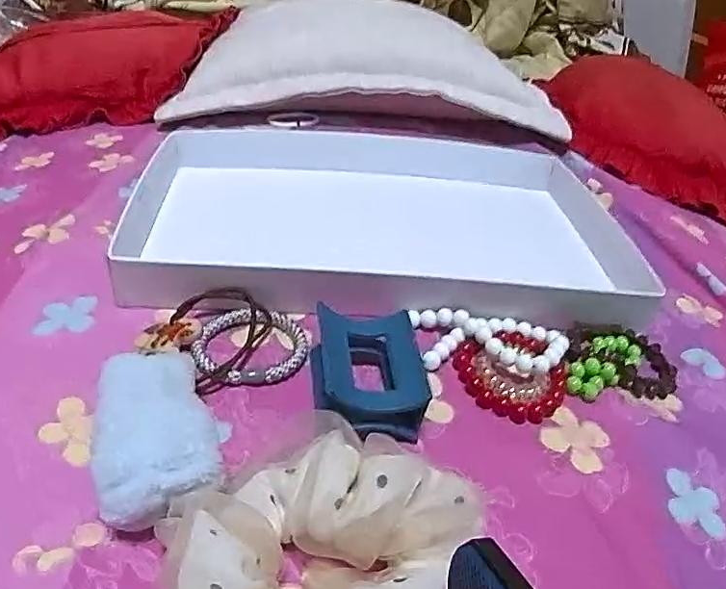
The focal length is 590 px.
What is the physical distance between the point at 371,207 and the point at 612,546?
0.968 feet

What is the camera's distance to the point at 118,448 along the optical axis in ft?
0.626

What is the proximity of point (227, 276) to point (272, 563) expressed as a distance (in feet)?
0.563

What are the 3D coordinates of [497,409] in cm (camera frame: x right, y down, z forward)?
(6.7, 5.3, 28.3)

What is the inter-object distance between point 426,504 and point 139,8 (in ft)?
3.147

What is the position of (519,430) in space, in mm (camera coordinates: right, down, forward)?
(78, 62, 277)

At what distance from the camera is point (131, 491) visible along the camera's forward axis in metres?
0.183

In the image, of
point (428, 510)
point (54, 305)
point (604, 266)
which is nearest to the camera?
point (428, 510)

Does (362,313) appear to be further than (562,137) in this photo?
No

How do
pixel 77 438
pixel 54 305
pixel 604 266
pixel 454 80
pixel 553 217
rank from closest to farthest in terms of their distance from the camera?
pixel 77 438, pixel 54 305, pixel 604 266, pixel 553 217, pixel 454 80

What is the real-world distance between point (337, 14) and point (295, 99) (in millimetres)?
138

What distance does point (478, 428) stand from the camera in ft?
0.900

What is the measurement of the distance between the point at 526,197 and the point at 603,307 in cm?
18.3

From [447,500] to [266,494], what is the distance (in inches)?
2.64

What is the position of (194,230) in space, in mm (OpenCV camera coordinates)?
(-113, -45, 393)

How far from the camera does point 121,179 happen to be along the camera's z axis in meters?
0.453

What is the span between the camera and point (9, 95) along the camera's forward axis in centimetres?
54.9

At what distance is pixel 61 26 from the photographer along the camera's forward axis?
61.2 cm

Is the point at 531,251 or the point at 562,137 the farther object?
the point at 562,137

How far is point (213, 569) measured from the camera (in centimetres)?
16.2

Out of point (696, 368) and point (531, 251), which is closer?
point (696, 368)

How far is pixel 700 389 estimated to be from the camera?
323mm

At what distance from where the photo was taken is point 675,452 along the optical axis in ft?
0.912
